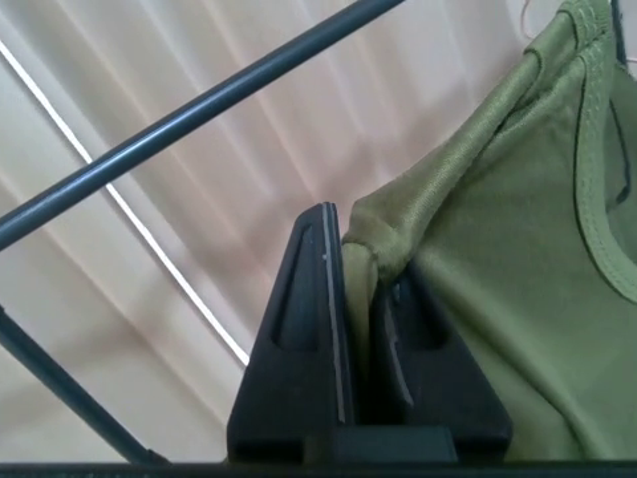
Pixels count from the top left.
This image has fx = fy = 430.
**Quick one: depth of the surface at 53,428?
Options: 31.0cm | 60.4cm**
60.4cm

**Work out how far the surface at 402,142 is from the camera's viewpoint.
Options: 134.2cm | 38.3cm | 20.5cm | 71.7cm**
71.7cm

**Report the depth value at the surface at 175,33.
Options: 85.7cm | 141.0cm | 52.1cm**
52.1cm

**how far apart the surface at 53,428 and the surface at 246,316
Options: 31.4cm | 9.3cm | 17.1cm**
31.4cm

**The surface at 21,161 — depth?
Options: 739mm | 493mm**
493mm

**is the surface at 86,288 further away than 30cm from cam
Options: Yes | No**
Yes

